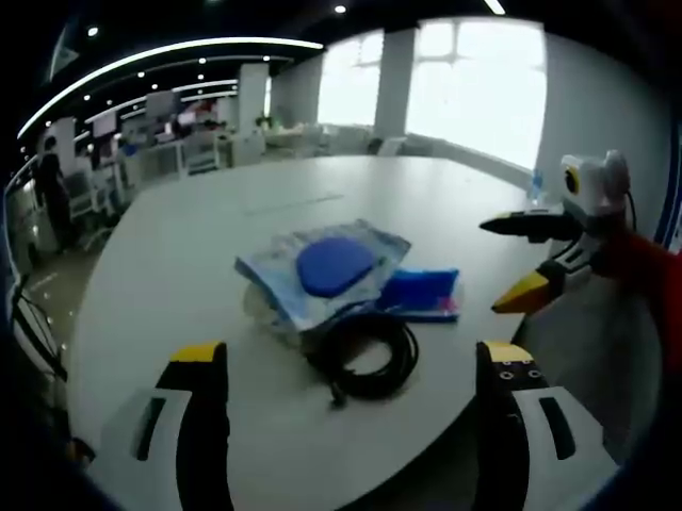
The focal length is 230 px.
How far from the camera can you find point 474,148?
2065 mm

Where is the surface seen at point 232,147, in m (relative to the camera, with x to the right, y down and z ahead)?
(-1.567, -1.379, 2.507)

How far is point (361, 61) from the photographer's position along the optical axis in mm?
2792

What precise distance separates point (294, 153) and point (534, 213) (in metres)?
2.788

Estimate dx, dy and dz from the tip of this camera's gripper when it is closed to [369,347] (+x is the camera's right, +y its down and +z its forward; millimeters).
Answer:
(25, 63, 124)

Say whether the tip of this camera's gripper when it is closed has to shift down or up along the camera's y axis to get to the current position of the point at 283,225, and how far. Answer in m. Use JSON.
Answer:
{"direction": "up", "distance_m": 0.107}

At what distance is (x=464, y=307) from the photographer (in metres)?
0.312

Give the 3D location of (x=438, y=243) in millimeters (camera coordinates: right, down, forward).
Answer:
(198, -16, 480)

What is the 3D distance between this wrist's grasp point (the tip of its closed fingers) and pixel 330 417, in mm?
119

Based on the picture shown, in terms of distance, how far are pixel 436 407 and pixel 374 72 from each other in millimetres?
3913

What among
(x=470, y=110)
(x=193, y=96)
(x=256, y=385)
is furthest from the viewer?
(x=193, y=96)

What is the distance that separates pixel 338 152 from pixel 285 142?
3.543 ft

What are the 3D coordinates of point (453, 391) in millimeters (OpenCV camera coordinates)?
(114, 156, 196)

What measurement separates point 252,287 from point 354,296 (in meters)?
0.111

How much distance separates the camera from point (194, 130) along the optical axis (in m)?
3.983

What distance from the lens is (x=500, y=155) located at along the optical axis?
6.070 ft

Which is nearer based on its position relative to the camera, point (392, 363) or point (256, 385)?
point (256, 385)

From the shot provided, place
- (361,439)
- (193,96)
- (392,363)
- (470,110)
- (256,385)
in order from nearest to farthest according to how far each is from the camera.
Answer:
(361,439) < (256,385) < (392,363) < (470,110) < (193,96)

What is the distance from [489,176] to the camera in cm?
158.6

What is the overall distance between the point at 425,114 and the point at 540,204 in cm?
195.7

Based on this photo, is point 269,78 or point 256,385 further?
point 269,78

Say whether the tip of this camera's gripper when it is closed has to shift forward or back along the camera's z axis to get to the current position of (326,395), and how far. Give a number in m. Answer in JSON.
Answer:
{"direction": "forward", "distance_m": 0.068}

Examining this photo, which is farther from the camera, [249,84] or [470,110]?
[249,84]

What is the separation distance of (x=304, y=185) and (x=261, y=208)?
22.7cm

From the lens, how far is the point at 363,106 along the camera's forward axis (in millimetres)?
3174

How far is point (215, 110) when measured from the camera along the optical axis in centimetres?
409.2

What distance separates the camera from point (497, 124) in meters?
1.743
